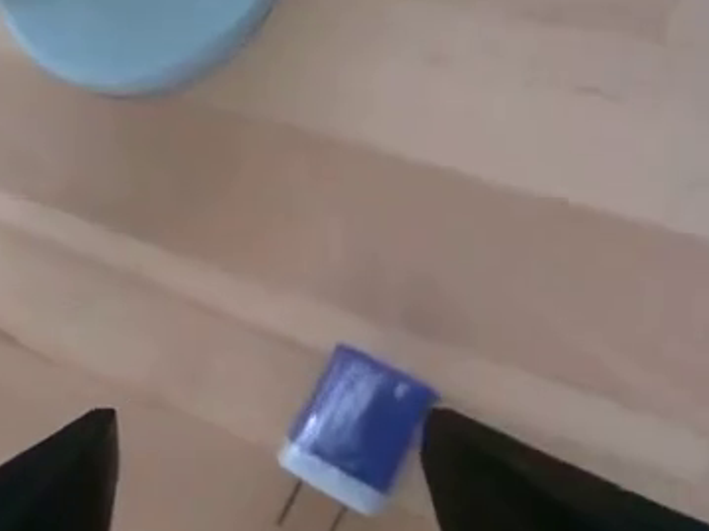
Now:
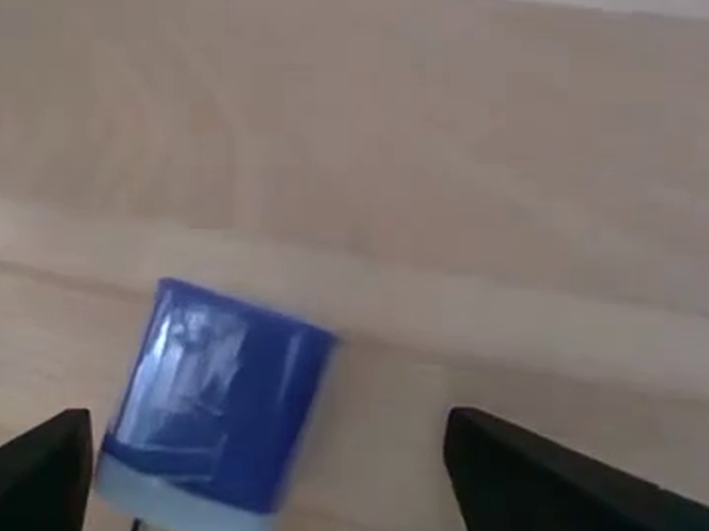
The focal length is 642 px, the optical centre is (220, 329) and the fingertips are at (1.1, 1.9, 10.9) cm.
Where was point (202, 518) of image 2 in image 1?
[343, 486]
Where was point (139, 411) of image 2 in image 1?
[315, 418]
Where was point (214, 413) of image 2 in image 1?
[360, 426]
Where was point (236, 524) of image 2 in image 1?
[364, 494]
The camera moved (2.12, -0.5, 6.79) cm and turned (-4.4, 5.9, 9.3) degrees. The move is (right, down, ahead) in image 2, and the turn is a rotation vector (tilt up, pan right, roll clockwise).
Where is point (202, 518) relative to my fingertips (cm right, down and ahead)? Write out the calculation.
Match in image 1: (343, 486)
Lens distortion: small
With the camera's turn undone = (343, 486) rotated by (4.4, -5.9, -9.3) degrees = (294, 417)
Disparity in y = 417 − 518 = -101 px
Pixels from centre = 417 − 329 = 88 px
Depth = (focal length × move down − pixels from centre × move ahead) / disparity = (642 × (-0.5) − 88 × 6.79) / (-101) = (-321 − 597.52) / (-101) = -918.52 / (-101) = 9.1 cm
Right of the camera = (x − centre x) × depth / focal length = (202 − 220) × 9.1 / 642 = -0.3 cm
Down from the camera = (y − centre y) × depth / focal length = (518 − 329) × 9.1 / 642 = 2.7 cm
Offset = (right, down, depth) − fingertips = (-0.3, 2.7, 9.1) − (1.1, 1.9, 10.9) = (-1.4, 0.8, -1.8) cm
Between the fingers? yes
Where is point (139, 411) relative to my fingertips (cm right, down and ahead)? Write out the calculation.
Match in image 1: (315, 418)
Lens distortion: small
With the camera's turn undone = (315, 418) rotated by (4.4, -5.9, -9.3) degrees = (257, 357)
Disparity in x = 257 − 139 = 118 px
Pixels from centre = 257 − 220 = 37 px
Depth = (focal length × move right − pixels from centre × move ahead) / disparity = (642 × 2.12 − 37 × 6.79) / 118 = (1361.04 − 251.23) / 118 = 1109.81 / 118 = 9.4 cm
Right of the camera = (x − centre x) × depth / focal length = (139 − 220) × 9.4 / 642 = -1.2 cm
Down from the camera = (y − centre y) × depth / focal length = (411 − 329) × 9.4 / 642 = 1.2 cm
Offset = (right, down, depth) − fingertips = (-1.2, 1.2, 9.4) − (1.1, 1.9, 10.9) = (-2.3, -0.7, -1.5) cm
Between the fingers? maybe
